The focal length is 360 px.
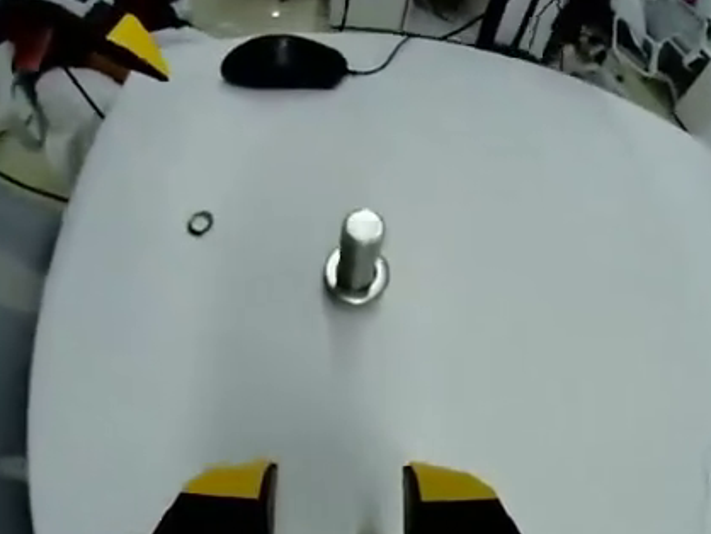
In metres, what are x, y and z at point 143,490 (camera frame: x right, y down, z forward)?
(-0.121, 0.126, 0.151)

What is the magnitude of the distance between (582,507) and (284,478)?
199 millimetres

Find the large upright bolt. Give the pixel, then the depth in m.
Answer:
(358, 255), 0.164 m

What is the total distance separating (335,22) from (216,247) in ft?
6.324

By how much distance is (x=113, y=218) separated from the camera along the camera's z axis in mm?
223

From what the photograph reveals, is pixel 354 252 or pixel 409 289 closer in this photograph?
pixel 354 252

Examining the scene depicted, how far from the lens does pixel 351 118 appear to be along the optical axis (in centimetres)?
27.6

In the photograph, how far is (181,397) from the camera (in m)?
0.178

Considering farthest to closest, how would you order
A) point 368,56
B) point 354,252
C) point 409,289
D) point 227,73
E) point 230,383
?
point 368,56 > point 227,73 > point 409,289 > point 230,383 > point 354,252

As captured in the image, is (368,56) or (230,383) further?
(368,56)

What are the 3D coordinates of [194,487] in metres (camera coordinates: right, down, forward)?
(-0.044, 0.060, 0.078)

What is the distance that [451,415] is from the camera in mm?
188

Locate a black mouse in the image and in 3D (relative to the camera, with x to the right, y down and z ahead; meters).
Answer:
[286, 60], at (-0.055, -0.181, 0.272)

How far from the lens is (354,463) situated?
0.173 metres

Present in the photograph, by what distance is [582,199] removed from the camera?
0.883 ft

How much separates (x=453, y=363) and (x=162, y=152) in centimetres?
26.3

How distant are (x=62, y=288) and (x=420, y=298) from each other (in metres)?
0.250

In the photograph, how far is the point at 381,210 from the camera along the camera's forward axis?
0.240 metres

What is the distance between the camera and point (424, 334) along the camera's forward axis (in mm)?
207
